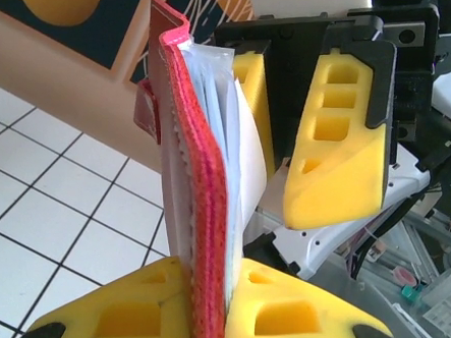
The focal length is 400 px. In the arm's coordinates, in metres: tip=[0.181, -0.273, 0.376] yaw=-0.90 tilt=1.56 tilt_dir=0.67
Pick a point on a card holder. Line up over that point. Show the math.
Card holder: pixel (209, 213)
Spot straight below the gripper: below the image
Offset right in the image ≈ -0.014 m
Offset up in the image ≈ -0.016 m (measured in the arm's xy plane; from this camera angle, the point appears above the landing spot)
Image right, in the arm's axes = (cos(yaw), sin(yaw)) = (cos(-0.90), sin(-0.90)) = (0.622, -0.783)
Image up, in the arm's axes = (-sin(yaw), cos(yaw)) = (0.783, 0.622)
Move = offset right × image right + offset up × image up = -0.014 × (0.622, -0.783) + (-0.016) × (0.783, 0.622) = (-0.021, 0.001) m
Target = tip + move = (0.181, -0.273) + (-0.021, 0.001) = (0.160, -0.272) m
Distance to move = √((-0.021)² + 0.001²) = 0.021 m
Lined up to begin with (within 0.02 m)? 0.021 ≥ 0.02, so no
